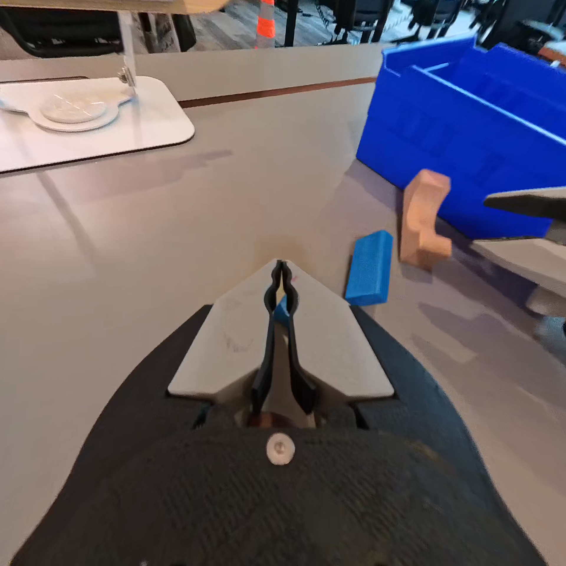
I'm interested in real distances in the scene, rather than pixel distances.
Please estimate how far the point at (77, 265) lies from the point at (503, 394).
Somewhere around 0.335 m.
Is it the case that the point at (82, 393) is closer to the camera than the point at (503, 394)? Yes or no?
Yes
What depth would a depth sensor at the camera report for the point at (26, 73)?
0.307 m, roughly.
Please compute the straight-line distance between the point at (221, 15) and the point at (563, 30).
The distance is about 3.357 m.
